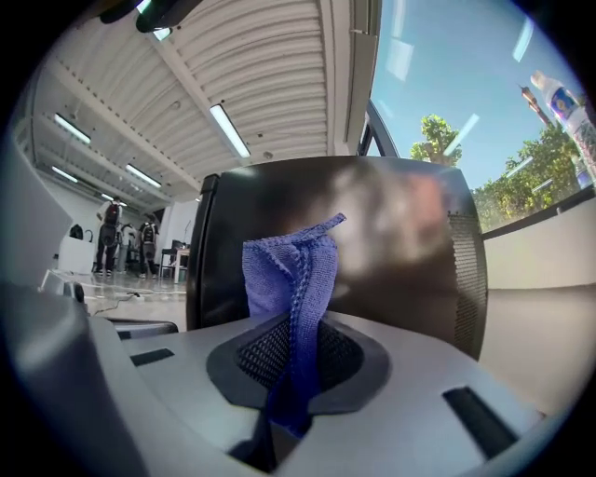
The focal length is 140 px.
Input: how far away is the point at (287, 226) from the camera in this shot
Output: About 12.9cm from the camera.
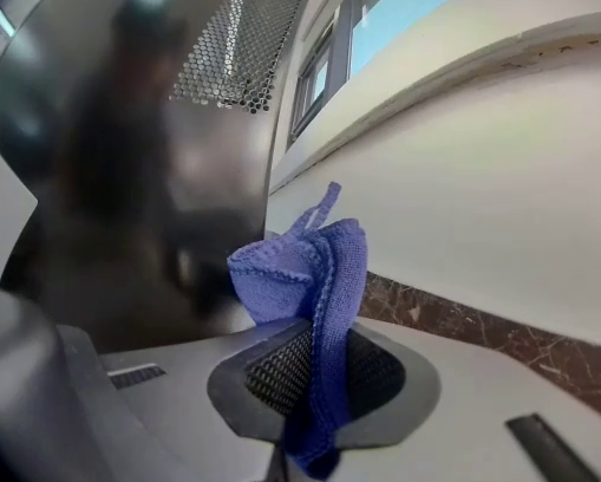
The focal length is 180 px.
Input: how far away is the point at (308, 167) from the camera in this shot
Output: About 43.1cm from the camera.
